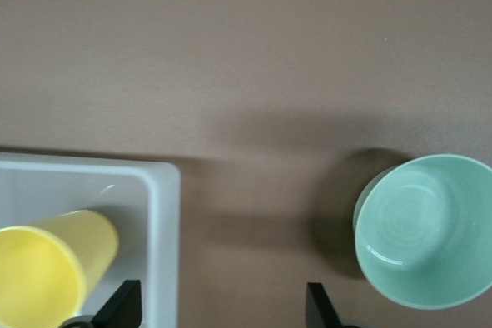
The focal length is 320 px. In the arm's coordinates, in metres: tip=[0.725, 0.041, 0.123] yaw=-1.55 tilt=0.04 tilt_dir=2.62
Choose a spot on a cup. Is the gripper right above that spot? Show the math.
Cup: at (38, 269)
Spot straight below the gripper: (235, 233)
Gap right in the picture ≈ -0.161 m
Gap up in the picture ≈ -0.019 m
Picture right, in the arm's axes = (cos(yaw), sin(yaw)) = (cos(-1.55), sin(-1.55)) = (0.021, -1.000)
Picture up, in the arm's axes = (-sin(yaw), cos(yaw)) = (1.000, 0.021)
Move = gap right × picture right + gap up × picture up = -0.161 × (0.021, -1.000) + (-0.019) × (1.000, 0.021) = (-0.022, 0.161) m
New position = tip + move = (0.725, 0.041) + (-0.022, 0.161) = (0.703, 0.202) m
Length of the move = √((-0.022)² + 0.161²) = 0.162 m
Lined up (within 0.02 m)? 0.162 ≥ 0.02, so no
